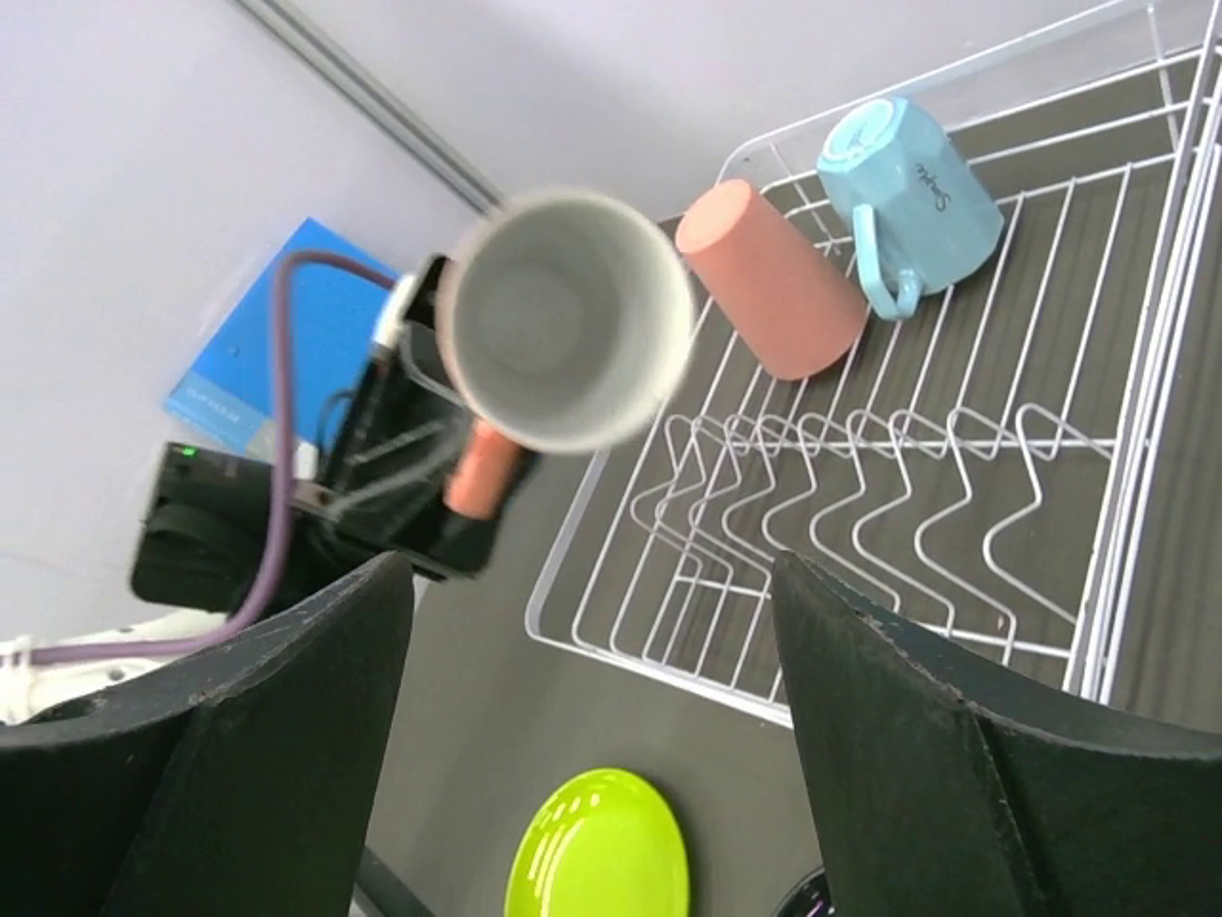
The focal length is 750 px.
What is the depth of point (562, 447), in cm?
20.4
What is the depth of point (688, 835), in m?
0.445
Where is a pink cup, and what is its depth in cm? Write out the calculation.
Position in the image: (799, 314)
Edge pixels: (691, 208), (839, 356)
Span in the image = √((839 - 691)² + (356 - 208)²) = 209 px
Actual span ≈ 14.5 cm
Distance from the camera = focal length · actual span / span in the image = 750 · 14.5 / 209 = 52.0 cm
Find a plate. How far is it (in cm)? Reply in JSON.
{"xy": [600, 854], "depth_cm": 47.6}
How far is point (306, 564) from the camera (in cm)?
35.3
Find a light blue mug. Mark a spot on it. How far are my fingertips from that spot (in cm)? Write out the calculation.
Where the fingertips would meet: pixel (592, 566), depth ≈ 14.9 cm
Light blue mug: pixel (923, 218), depth ≈ 45.3 cm
Forward = object depth - fingertip depth = 45.3 - 14.9 = 30.4 cm
Right of the fingertips ≈ 19.4 cm
Down from the fingertips ≈ -17.0 cm
Total distance = √(forward² + right² + down²) = √(30.4² + 19.4² + (-17.0)²) = 39.9 cm
